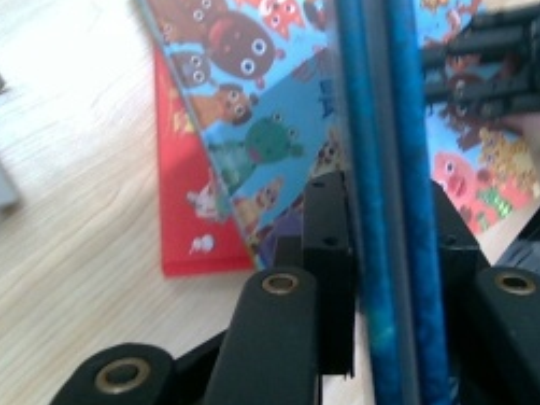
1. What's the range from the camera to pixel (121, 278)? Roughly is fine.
30 cm
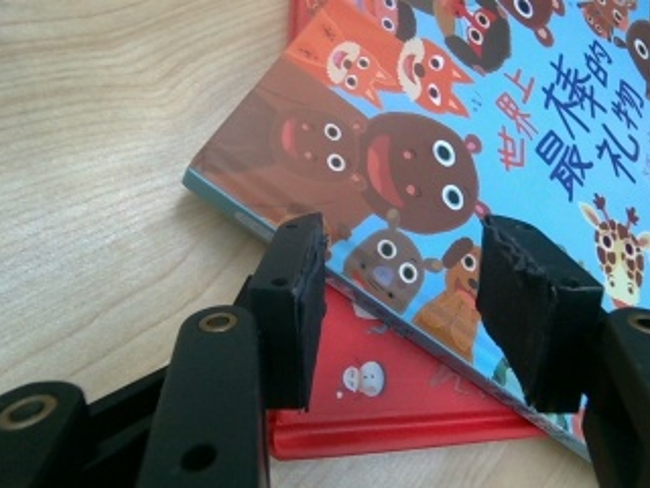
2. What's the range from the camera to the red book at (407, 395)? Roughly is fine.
13 cm
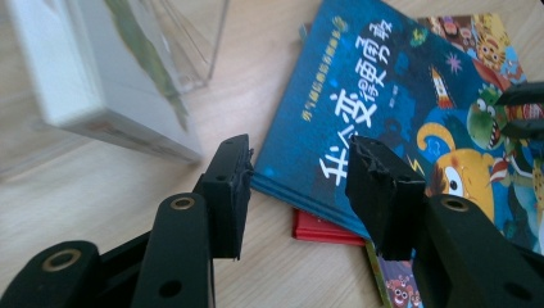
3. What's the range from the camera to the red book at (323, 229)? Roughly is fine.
22 cm
